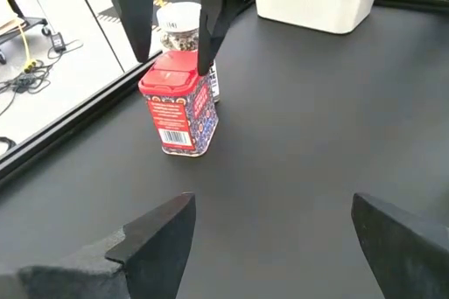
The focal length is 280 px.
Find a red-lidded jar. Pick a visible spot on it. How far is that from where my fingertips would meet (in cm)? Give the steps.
Where the fingertips would meet: pixel (272, 210), depth ~ 11.0 cm
Red-lidded jar: pixel (175, 90), depth ~ 22.9 cm
Ahead = object depth - fingertip depth = 22.9 - 11.0 = 11.9 cm
Right of the fingertips ~ -6.7 cm
Down from the fingertips ~ -7.6 cm
Distance = sqrt(ahead**2 + right**2 + down**2) = sqrt(11.9**2 + (-6.7)**2 + (-7.6)**2) = 15.6 cm
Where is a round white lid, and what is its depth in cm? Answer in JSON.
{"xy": [177, 14], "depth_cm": 27.3}
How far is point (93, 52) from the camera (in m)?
2.360
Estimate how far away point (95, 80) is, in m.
2.054
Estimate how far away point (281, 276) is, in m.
0.202
